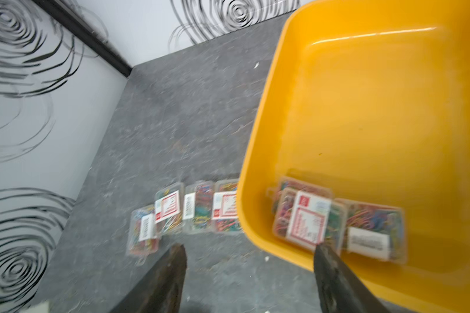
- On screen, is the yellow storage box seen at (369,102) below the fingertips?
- No.
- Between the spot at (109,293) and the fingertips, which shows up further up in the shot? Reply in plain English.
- In the shot, the fingertips appear further up.
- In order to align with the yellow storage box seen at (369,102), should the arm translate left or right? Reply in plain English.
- Right!
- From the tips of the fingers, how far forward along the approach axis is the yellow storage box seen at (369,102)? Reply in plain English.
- Roughly 214 millimeters ahead of the tips.
